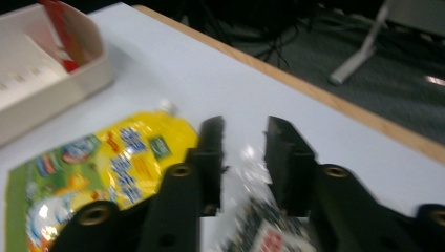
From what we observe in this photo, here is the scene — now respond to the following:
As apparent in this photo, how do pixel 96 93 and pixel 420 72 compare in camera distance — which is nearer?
pixel 96 93

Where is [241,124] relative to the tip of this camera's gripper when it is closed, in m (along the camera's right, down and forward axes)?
(0.016, -0.008, 0.191)

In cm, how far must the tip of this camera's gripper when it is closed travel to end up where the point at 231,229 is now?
13.2

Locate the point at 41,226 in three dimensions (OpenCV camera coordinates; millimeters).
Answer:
(-163, 91, 205)

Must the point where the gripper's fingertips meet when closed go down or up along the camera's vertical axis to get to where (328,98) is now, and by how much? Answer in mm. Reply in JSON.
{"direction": "up", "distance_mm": 48}

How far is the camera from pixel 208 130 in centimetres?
9.3

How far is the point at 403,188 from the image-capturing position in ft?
0.79

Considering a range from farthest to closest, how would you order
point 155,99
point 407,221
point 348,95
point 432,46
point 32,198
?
point 432,46
point 348,95
point 155,99
point 32,198
point 407,221

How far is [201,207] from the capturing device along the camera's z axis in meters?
0.06

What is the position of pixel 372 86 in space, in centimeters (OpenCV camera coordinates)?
(85.5, -22.1, 128.3)

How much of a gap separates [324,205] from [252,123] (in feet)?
0.81

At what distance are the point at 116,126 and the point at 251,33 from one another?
1578 mm

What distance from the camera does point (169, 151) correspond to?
0.26 metres

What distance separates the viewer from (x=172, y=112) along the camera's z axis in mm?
318

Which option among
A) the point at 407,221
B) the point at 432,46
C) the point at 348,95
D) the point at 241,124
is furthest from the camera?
the point at 432,46

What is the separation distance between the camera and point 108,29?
1.597ft

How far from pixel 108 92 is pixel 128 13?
284 mm

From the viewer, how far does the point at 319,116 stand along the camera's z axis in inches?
12.11

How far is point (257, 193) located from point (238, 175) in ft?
0.10

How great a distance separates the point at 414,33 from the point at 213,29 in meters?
1.35

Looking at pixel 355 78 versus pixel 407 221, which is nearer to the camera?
pixel 407 221

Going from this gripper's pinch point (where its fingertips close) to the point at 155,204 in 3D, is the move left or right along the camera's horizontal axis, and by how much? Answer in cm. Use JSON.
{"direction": "left", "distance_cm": 2.6}

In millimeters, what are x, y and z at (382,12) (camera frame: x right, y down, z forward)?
(871, -617, 1228)

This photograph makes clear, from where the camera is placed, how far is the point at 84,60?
0.38 m

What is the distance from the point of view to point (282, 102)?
0.33 m

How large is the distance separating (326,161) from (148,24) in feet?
1.48

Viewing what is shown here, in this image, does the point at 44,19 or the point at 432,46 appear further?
the point at 432,46
